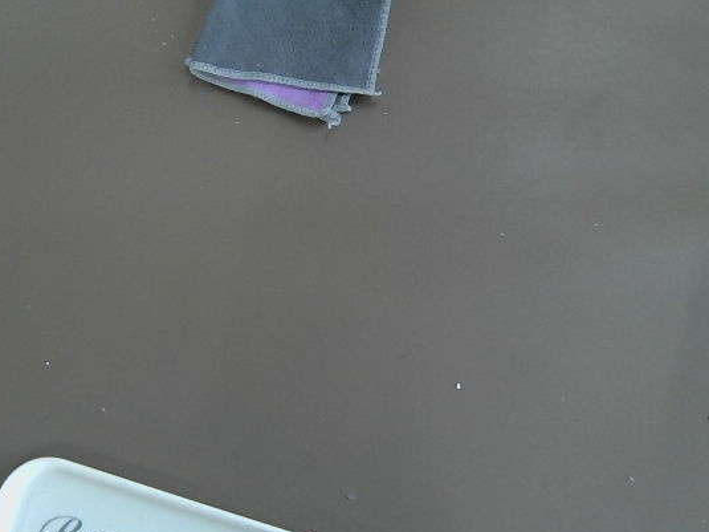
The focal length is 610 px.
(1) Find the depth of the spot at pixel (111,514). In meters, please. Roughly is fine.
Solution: 0.38
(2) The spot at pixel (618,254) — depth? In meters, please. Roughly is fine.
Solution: 0.40
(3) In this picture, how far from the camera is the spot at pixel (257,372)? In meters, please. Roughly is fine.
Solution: 0.40
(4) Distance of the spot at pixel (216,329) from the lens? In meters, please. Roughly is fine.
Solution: 0.41
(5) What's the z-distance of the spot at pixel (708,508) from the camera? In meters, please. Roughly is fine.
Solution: 0.36
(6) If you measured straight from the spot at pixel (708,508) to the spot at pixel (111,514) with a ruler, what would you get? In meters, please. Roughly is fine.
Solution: 0.37
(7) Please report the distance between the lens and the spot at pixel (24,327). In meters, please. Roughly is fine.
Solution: 0.41
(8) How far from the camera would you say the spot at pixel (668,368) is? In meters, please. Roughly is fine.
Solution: 0.38
